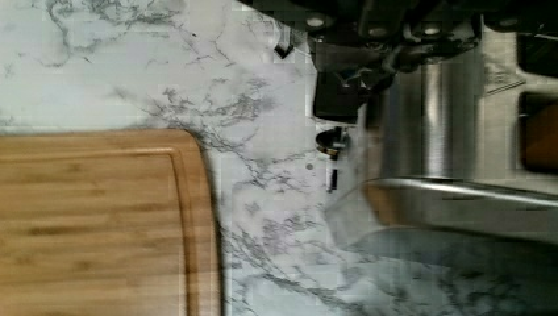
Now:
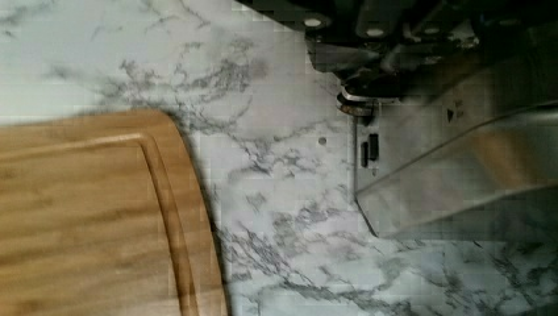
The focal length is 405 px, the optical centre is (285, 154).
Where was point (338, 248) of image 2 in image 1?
[311, 253]
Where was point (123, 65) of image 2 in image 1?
[165, 91]
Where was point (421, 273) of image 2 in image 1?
[376, 282]
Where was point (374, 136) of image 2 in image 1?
[335, 171]
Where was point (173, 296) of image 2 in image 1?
[181, 272]
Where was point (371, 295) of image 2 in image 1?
[333, 294]
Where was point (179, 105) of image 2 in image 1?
[203, 127]
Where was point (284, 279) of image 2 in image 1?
[266, 272]
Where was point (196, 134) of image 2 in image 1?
[213, 151]
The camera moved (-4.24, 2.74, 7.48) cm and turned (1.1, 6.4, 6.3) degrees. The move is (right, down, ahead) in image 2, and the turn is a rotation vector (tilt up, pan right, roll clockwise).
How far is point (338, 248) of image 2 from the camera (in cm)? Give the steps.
In image 1: (311, 253)
Lens distortion: small
Without the rotation = (311, 253) rotated by (-1.1, -6.4, -6.3) degrees = (277, 260)
Disparity in x = 277 - 338 = -61 px
Pixels from centre = 277 - 285 = -8 px
Depth = (focal length * move right - pixels from centre * move ahead) / disparity = (405 * (-4.24) - (-8) * 7.48) / (-61) = (-1717.2 - (-59.84)) / (-61) = -1657.36 / (-61) = 27.2 cm
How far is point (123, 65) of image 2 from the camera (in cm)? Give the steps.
In image 1: (165, 91)
Lens distortion: small
Without the rotation = (165, 91) rotated by (-1.1, -6.4, -6.3) degrees = (108, 113)
Disparity in y = 113 - 65 = 48 px
Pixels from centre = 113 - 154 = -41 px
Depth = (focal length * move down - pixels from centre * move ahead) / disparity = (405 * 2.74 - (-41) * 7.48) / 48 = (1109.7 - (-306.68)) / 48 = 1416.38 / 48 = 29.5 cm
